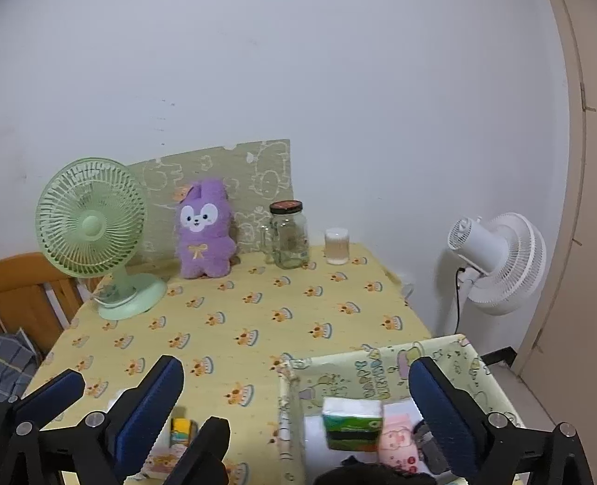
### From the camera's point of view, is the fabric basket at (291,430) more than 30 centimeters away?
Nope

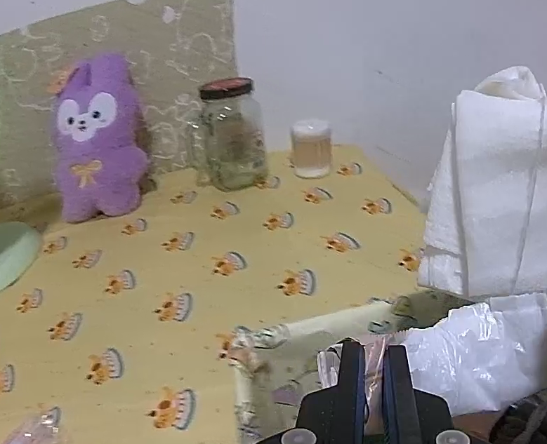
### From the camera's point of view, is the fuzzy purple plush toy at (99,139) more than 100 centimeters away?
Nope

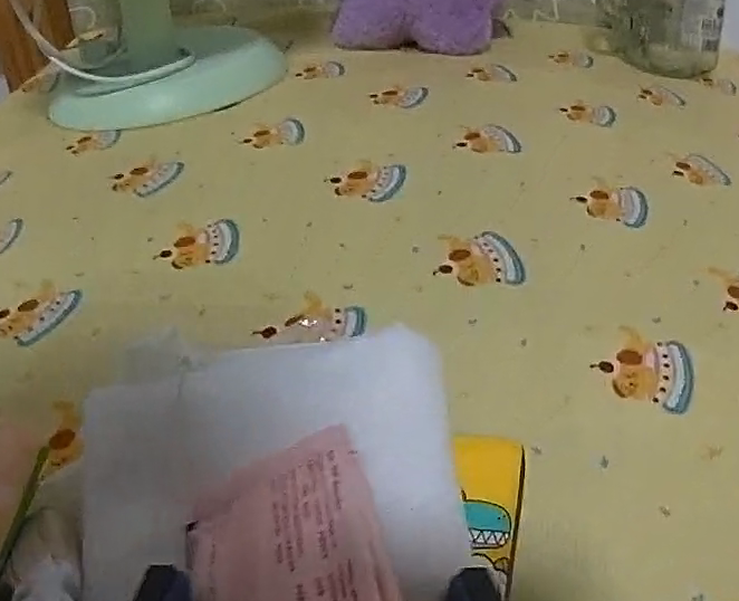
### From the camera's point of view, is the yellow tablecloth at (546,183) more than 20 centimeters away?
Yep

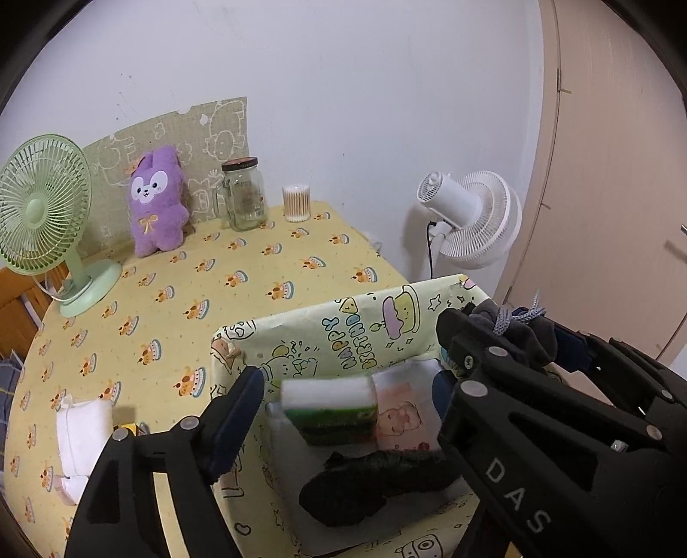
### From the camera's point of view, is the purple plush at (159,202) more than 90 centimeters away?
Nope

